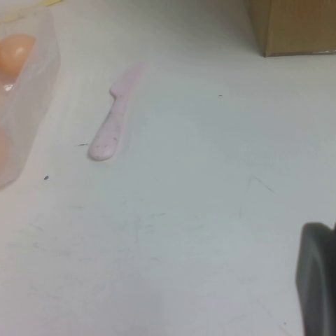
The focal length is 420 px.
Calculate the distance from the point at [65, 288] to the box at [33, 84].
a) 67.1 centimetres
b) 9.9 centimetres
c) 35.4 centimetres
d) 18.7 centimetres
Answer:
d)
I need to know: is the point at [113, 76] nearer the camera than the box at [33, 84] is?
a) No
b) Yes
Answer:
a)
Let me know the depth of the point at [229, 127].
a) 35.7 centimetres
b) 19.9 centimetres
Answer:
a)
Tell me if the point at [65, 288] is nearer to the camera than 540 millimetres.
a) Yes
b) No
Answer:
a)
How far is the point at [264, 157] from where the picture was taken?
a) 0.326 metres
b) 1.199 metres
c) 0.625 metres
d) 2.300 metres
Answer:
a)
